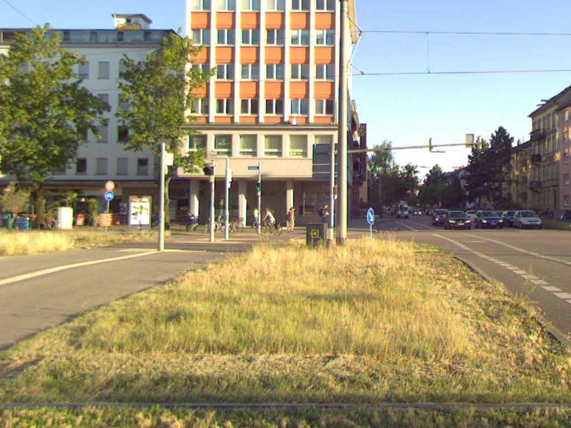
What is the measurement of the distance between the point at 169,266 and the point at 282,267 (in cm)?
246

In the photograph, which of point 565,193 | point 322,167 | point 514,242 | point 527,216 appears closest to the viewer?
point 514,242

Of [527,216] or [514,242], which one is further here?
[527,216]

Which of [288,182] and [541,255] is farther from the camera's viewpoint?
[288,182]

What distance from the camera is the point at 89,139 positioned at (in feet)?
181

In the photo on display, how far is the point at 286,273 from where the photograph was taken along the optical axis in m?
9.93

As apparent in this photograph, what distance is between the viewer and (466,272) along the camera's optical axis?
9.85m

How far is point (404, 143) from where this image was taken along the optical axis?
120 ft

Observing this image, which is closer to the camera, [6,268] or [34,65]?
[6,268]

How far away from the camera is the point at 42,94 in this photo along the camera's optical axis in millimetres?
42320

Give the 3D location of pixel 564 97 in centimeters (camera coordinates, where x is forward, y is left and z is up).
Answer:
(7404, -4012, 1615)

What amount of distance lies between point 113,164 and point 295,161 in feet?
63.6

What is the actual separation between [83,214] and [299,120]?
2102 centimetres

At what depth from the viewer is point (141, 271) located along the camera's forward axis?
36.0ft

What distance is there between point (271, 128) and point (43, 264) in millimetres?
34519

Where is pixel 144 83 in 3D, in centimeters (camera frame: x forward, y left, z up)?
(4536, 1099, 1004)

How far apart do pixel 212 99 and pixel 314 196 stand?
12.7 m

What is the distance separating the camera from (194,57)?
46885mm

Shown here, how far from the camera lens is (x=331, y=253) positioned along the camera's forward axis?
528 inches

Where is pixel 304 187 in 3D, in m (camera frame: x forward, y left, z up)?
(52.06, -1.89, 2.47)

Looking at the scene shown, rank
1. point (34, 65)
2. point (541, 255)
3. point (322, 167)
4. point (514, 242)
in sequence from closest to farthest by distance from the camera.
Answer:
1. point (541, 255)
2. point (514, 242)
3. point (322, 167)
4. point (34, 65)

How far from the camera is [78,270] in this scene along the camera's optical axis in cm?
1117

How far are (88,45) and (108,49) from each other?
2091 millimetres
